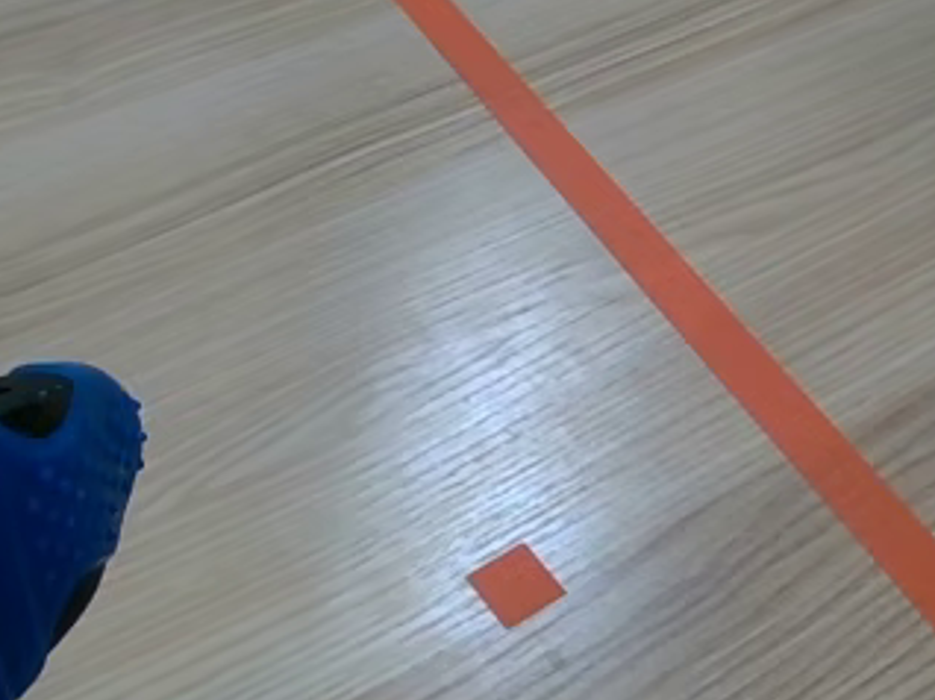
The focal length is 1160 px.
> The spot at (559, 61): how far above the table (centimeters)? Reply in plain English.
It's 0.0 cm up.
